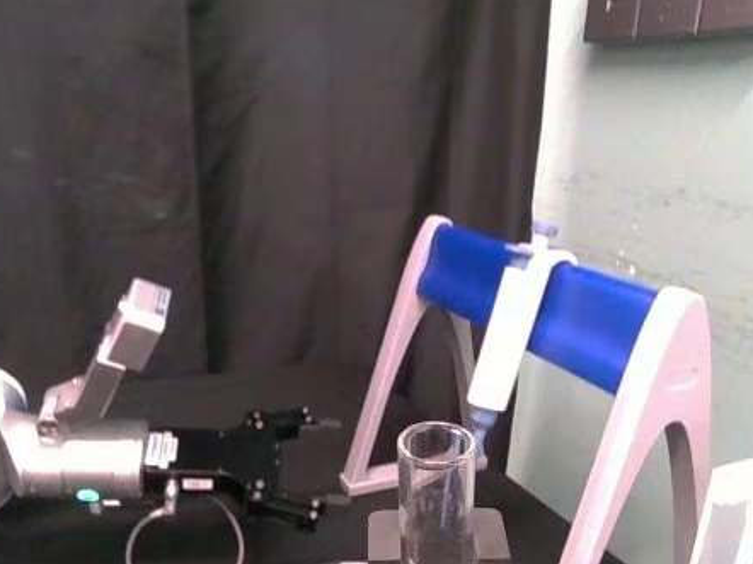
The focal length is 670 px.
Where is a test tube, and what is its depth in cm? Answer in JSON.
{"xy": [438, 512], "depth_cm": 14.1}
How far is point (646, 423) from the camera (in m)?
0.39
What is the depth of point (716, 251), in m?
0.79
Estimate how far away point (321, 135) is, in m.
0.89
